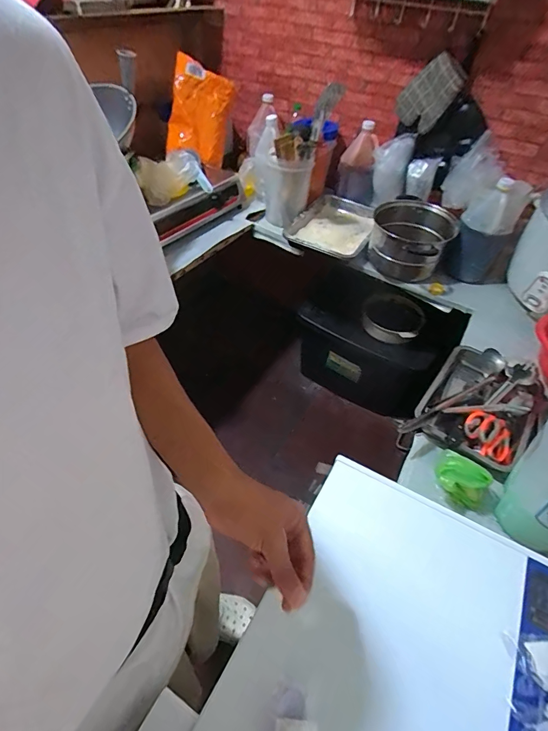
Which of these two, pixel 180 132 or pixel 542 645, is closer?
pixel 542 645

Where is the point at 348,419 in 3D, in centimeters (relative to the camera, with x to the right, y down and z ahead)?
(32.8, 23.8, 172.0)

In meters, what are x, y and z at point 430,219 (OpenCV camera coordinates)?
(0.489, -0.457, 1.231)

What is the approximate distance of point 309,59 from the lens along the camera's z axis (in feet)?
4.53

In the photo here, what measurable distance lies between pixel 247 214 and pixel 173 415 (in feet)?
3.91

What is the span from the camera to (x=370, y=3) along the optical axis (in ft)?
3.97

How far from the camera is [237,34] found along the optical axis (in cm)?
147.4

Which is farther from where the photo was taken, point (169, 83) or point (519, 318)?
point (169, 83)

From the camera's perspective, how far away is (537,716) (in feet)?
1.29

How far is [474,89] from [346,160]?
1.545ft

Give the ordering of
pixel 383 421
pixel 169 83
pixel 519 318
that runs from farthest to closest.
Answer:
1. pixel 383 421
2. pixel 169 83
3. pixel 519 318

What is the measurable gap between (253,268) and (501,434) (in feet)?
3.66

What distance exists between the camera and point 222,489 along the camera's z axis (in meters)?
0.36

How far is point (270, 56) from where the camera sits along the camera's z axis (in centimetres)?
144.5

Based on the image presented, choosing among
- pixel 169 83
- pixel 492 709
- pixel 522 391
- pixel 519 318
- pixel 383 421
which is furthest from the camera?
pixel 383 421

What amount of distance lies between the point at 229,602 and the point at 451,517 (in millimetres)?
864

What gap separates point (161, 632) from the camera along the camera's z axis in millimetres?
437

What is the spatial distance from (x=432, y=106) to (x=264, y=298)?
85.9 cm

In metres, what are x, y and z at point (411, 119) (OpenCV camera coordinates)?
(0.457, -0.820, 1.310)

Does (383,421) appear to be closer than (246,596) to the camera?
No

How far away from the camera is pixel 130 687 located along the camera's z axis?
413mm

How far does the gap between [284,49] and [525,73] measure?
0.80m

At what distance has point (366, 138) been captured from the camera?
1.36 metres
